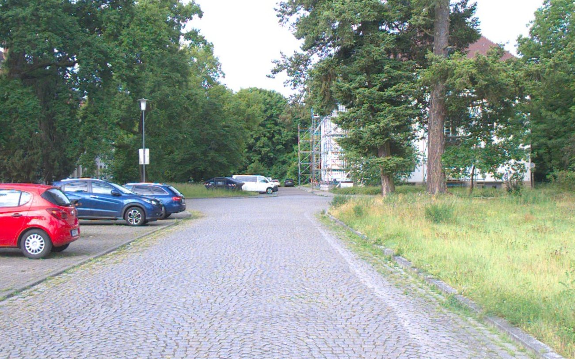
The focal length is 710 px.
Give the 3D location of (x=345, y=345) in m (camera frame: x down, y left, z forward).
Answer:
(1.43, -0.53, 6.45)

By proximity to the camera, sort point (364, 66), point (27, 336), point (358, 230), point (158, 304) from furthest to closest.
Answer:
point (364, 66) > point (358, 230) > point (158, 304) > point (27, 336)

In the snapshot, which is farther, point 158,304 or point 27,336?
point 158,304

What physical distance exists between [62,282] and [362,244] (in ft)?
26.7

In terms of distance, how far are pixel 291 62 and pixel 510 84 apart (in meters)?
13.3

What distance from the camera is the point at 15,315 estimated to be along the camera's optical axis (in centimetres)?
849

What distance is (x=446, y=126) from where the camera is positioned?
139 feet

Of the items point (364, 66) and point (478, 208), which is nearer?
point (478, 208)

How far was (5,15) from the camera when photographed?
40.3m

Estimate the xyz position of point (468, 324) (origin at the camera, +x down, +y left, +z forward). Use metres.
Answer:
(1.46, -1.91, 7.52)

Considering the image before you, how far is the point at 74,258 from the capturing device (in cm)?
1441

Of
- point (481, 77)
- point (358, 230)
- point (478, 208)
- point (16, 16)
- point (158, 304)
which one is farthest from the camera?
point (16, 16)

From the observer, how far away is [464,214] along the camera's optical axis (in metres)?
22.2

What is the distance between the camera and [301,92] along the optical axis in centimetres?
4134

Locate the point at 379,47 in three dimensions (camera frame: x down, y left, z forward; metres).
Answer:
(-6.30, -4.58, 35.64)

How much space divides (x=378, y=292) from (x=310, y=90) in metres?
32.2

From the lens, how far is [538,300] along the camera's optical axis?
7.44m

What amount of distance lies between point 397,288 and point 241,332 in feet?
11.7

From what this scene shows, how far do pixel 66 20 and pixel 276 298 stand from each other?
38.0m

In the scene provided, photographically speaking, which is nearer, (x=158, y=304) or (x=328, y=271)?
(x=158, y=304)

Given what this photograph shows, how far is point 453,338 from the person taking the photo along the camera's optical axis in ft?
22.2

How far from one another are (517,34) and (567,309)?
199 feet

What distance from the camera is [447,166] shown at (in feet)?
117
